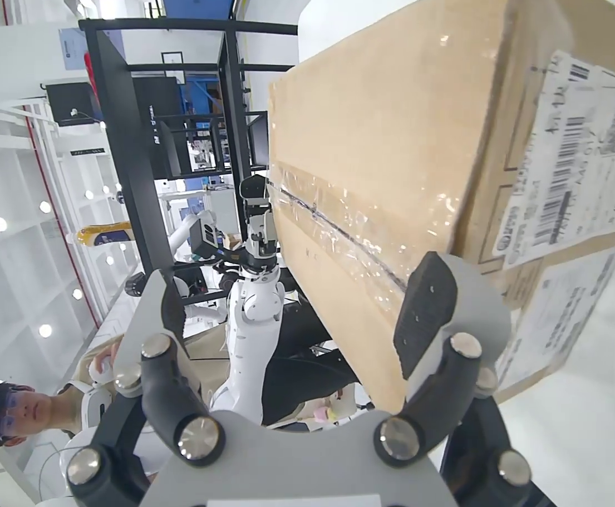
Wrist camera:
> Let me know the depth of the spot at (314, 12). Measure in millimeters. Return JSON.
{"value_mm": 504}
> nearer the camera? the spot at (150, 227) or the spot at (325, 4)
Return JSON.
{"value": "spot at (325, 4)"}
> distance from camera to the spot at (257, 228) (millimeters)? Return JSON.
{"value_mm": 473}
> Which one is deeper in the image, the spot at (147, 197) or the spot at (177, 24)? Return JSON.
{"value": "spot at (147, 197)"}
